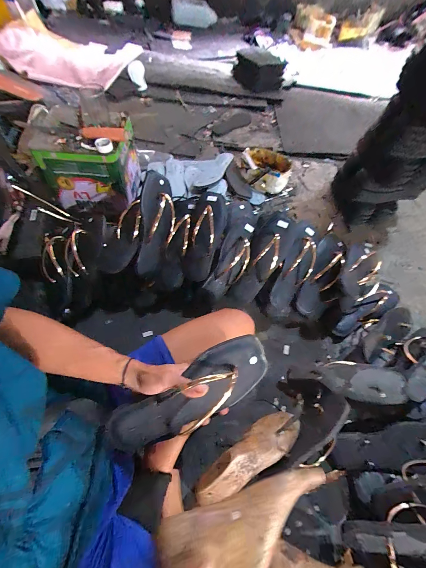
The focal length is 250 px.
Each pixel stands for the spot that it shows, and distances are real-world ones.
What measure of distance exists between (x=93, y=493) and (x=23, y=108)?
1208mm

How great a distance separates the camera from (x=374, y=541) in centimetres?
43.3

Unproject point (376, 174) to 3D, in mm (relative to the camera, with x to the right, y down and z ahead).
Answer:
(524, -350, 793)

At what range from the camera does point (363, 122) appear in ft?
4.012

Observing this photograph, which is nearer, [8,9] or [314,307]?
[314,307]

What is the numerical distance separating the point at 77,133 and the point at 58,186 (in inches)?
6.70

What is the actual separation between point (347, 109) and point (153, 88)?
1.058 meters

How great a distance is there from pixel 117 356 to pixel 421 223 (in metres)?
1.160

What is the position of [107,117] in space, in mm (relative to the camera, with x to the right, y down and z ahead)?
(-327, -520, 771)

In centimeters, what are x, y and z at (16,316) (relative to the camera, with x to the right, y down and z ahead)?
(-28.7, 4.7, 36.1)

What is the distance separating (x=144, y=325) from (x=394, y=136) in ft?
2.907

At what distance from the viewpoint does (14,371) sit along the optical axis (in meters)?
0.267

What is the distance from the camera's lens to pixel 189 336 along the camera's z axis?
51.3 cm

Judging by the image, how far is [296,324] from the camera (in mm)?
699

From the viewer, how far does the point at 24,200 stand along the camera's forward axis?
808 millimetres

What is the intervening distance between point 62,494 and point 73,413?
0.092m

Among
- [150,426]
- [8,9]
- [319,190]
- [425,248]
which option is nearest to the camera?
[150,426]

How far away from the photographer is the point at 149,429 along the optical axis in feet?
1.230

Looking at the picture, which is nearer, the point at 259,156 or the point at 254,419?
the point at 254,419

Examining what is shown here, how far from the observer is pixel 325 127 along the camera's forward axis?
119.6 centimetres

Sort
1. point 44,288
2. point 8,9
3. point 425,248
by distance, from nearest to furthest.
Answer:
1. point 44,288
2. point 425,248
3. point 8,9

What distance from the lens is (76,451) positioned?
0.344 m
